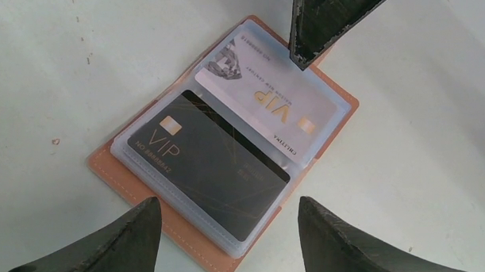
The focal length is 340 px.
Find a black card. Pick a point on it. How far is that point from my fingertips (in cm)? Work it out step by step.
Where the fingertips would meet: pixel (229, 205), depth ≈ 14.9 cm
Black card: pixel (190, 143), depth ≈ 19.9 cm
Forward = object depth - fingertip depth = 19.9 - 14.9 = 5.0 cm
Right of the fingertips ≈ -2.3 cm
Down from the fingertips ≈ -3.0 cm
Distance = sqrt(forward^2 + right^2 + down^2) = sqrt(5.0^2 + (-2.3)^2 + (-3.0)^2) = 6.3 cm
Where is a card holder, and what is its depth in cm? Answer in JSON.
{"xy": [213, 258], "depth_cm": 19.1}
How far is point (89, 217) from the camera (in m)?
0.185
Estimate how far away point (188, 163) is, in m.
0.195
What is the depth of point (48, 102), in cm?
19.9
